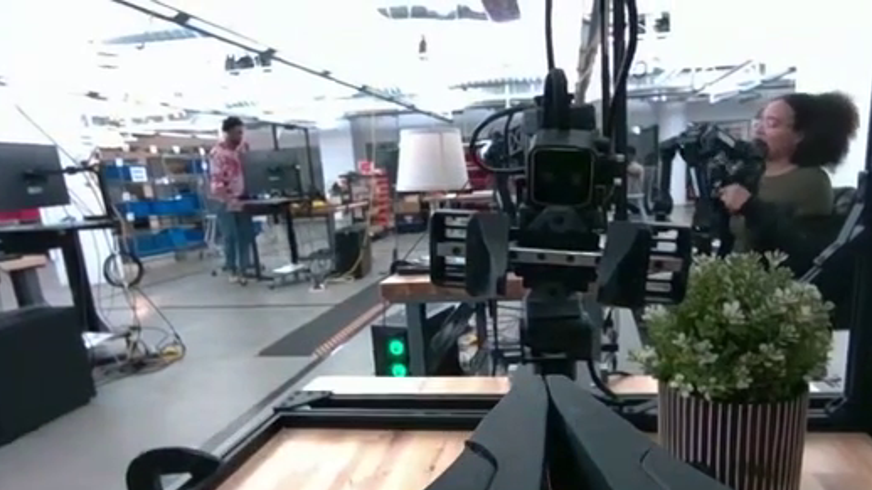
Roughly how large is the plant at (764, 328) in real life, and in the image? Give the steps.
Physical size ~ 15.2 cm
Opposite edges: (648, 328), (830, 328)
Apparent size = 830 - 648 = 182 px
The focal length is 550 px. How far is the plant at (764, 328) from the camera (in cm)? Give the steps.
Distance = focal length * physical size / apparent size = 550 * 15.2 / 182 = 45.9 cm
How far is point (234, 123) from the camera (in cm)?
504.4
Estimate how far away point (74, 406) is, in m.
2.972
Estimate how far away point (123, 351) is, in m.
3.632
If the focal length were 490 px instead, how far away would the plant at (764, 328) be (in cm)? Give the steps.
Distance = focal length * physical size / apparent size = 490 * 15.2 / 182 = 40.9 cm
